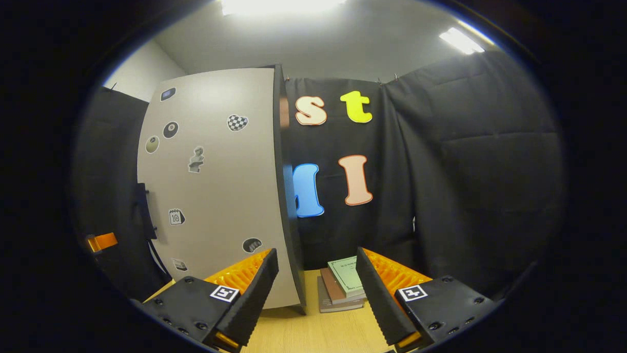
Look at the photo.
Tell me the distance between the camera and the spot at pixel (199, 112). Answer: about 300 mm
Check if the spot at pixel (344, 200) is closer to camera than the spot at pixel (341, 67). Answer: yes
Out of the spot at pixel (398, 220) and the spot at pixel (187, 126), which is closer in? Answer: the spot at pixel (187, 126)
How far is the spot at pixel (348, 207) from me, looking through this camera? Answer: about 865 mm
Please tell me the depth of the spot at pixel (289, 70) as seen from the camera. Answer: about 923 mm
What distance is there between the spot at pixel (348, 207) and the spot at pixel (187, 126)? Answer: about 826 mm
